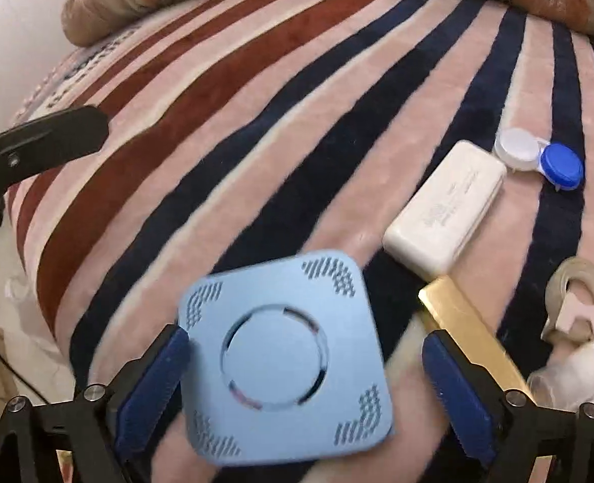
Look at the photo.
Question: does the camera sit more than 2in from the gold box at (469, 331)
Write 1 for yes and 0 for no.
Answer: 1

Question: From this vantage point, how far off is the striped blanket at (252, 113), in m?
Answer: That's 0.223m.

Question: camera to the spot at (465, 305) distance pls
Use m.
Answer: 0.112m from the camera.

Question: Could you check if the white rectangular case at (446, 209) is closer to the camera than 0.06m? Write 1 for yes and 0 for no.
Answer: 0

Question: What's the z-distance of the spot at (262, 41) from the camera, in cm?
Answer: I'd estimate 29.2cm.

